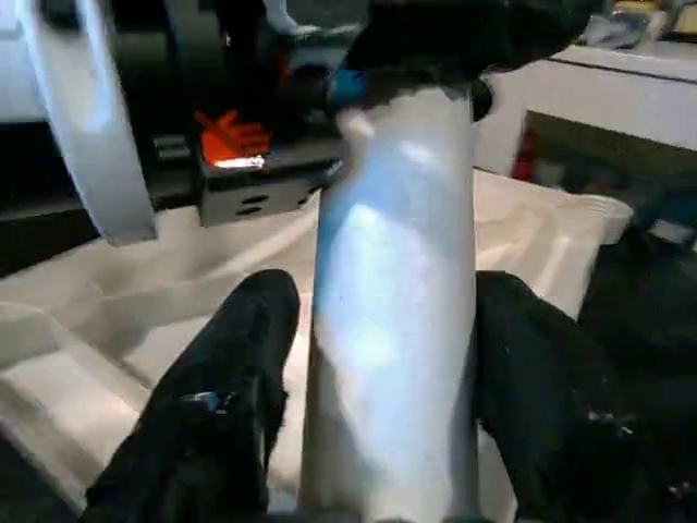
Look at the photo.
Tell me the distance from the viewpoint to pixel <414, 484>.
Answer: Depth: 80 millimetres.
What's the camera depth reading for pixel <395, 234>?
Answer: Estimated at 94 millimetres.
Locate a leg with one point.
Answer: <392, 315>
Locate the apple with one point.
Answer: I don't see the apple anywhere in the frame.
